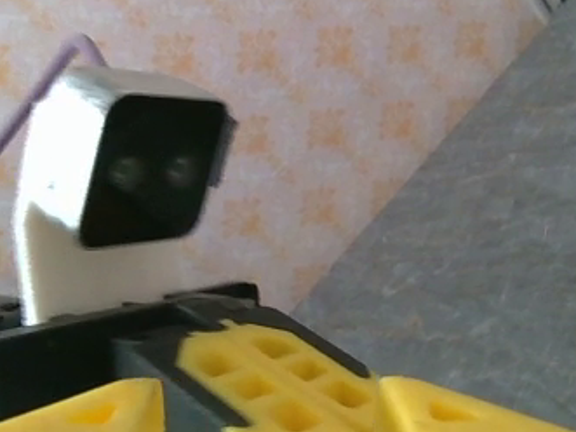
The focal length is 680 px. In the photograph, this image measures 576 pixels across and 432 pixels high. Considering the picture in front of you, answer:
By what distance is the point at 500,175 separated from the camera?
67.6 cm

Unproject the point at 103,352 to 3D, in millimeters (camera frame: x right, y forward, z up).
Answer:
(-46, 172, -34)

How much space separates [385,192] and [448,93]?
148 mm

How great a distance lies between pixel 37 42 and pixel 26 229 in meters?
0.547

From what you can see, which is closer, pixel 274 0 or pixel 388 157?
pixel 274 0

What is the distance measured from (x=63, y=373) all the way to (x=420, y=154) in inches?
28.90

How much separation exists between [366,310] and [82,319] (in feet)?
1.733

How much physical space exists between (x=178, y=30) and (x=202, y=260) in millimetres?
258

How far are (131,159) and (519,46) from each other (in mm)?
808

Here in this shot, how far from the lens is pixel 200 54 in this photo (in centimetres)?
72.6

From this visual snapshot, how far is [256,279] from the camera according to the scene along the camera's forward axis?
2.663 ft

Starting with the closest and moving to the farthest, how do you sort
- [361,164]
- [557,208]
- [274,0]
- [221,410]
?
[221,410] < [557,208] < [274,0] < [361,164]

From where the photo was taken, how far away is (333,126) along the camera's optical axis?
2.632ft

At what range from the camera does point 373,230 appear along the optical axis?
2.508 feet

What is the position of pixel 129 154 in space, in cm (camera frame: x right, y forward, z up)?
(-3.9, 16.7, 1.5)

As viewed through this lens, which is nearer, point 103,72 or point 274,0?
point 103,72

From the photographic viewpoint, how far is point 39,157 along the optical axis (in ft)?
0.572

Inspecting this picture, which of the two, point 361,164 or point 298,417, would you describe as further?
point 361,164

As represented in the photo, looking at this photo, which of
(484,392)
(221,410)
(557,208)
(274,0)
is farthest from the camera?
(274,0)

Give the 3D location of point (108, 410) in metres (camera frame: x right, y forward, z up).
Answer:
(-0.021, 0.083, -0.023)

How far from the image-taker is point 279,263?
0.817 m

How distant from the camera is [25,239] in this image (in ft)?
0.585

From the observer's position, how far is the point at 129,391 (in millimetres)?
87
